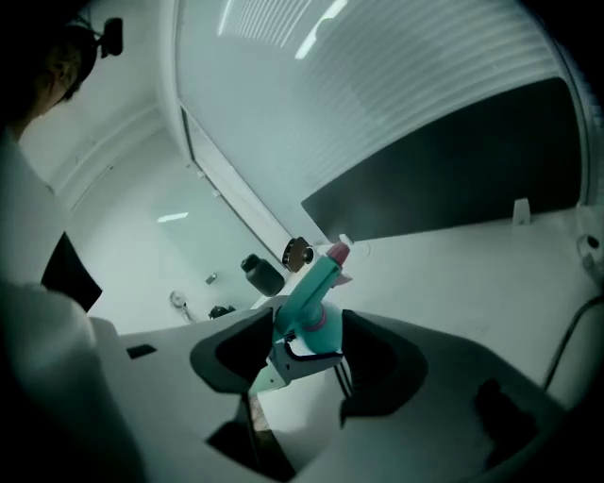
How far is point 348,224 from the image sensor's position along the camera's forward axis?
50.0cm

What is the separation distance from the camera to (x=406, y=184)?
27.3 centimetres

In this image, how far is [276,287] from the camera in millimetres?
653

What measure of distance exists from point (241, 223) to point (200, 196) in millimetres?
581

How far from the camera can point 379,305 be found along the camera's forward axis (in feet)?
0.90

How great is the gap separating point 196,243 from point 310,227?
1401 mm

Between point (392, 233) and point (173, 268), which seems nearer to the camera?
point (392, 233)

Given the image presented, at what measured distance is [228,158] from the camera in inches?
31.31

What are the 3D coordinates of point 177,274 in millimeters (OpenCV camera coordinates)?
(-1436, 390, 1298)

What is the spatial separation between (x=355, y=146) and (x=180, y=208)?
183.4 cm

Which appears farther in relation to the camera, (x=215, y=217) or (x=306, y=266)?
(x=215, y=217)

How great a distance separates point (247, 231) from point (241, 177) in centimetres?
86.3

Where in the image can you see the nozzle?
[337,252]

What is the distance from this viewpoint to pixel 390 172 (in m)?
0.28

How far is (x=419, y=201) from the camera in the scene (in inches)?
10.88

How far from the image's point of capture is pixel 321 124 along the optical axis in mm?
340

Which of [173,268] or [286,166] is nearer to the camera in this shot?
[286,166]

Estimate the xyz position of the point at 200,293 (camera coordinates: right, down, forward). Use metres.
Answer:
(-1.201, 0.620, 1.400)
